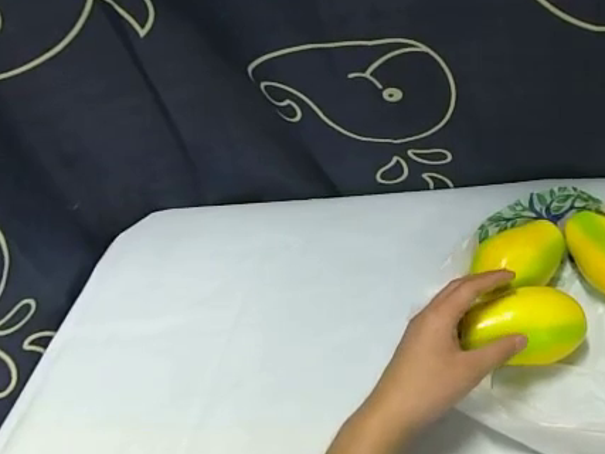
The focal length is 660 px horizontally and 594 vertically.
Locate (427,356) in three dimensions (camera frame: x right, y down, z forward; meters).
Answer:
(0.089, 0.102, 0.485)

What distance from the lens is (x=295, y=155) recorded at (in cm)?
75.2

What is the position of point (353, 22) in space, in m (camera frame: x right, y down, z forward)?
(0.042, -0.202, 0.579)

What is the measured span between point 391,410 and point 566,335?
17.2 centimetres

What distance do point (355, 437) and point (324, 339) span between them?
17.5cm

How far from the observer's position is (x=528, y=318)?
1.762 feet

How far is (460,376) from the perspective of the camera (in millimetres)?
478

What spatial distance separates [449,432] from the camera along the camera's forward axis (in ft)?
1.779

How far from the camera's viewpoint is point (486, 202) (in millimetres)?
737

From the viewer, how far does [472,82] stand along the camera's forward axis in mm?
620

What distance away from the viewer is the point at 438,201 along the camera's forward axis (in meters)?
0.749

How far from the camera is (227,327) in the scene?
68.3cm

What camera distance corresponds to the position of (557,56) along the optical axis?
0.568 metres

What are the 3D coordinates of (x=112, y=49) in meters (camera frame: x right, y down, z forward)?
(-0.190, -0.202, 0.710)
